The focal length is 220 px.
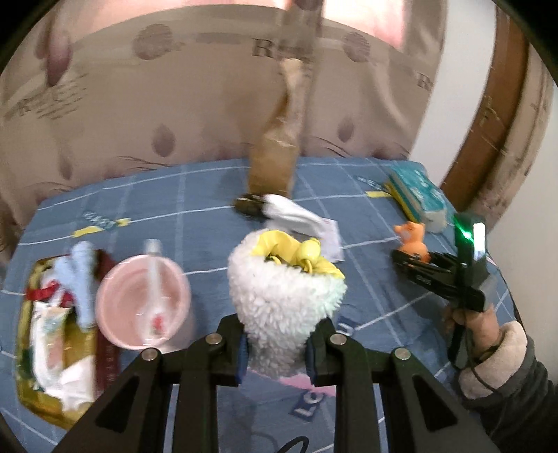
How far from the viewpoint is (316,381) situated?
6.3cm

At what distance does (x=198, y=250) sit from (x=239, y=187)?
0.536 ft

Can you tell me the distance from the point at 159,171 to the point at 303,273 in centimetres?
45.4

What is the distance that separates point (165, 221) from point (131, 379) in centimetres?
31.4

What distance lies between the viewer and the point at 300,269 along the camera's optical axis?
0.094m

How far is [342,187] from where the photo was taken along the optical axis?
443 mm

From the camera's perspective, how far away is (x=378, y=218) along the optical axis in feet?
1.280

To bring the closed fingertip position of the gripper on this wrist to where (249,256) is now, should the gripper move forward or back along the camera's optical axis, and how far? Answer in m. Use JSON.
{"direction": "back", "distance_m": 0.034}

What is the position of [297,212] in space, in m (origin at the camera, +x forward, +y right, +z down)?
(0.282, 0.030, -0.038)

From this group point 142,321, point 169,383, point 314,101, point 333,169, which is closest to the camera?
point 169,383

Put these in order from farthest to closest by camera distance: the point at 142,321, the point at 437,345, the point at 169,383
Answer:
1. the point at 437,345
2. the point at 142,321
3. the point at 169,383

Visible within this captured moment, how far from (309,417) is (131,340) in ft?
0.645

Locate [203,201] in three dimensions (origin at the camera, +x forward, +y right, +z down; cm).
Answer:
(36.2, -12.8, -6.9)

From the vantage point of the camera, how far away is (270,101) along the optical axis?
0.384m

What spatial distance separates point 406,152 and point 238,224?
0.605 m

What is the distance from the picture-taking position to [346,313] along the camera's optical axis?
0.838ft

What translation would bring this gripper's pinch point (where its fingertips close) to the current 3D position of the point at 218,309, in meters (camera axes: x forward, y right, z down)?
(0.110, -0.067, 0.048)

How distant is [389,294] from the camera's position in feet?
0.909

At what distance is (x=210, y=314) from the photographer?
0.235 metres

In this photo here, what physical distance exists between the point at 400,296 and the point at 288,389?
210 mm

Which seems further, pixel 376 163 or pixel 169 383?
pixel 376 163

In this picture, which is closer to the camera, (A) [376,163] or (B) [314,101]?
(B) [314,101]

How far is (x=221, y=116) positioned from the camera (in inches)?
15.26

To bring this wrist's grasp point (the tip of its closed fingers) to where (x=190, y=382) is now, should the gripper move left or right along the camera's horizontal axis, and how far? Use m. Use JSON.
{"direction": "left", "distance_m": 0.026}

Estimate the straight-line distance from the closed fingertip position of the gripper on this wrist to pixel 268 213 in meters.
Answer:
0.158

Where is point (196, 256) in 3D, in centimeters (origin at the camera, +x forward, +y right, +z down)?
(28.5, -11.0, 2.3)

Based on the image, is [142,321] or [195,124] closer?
[142,321]
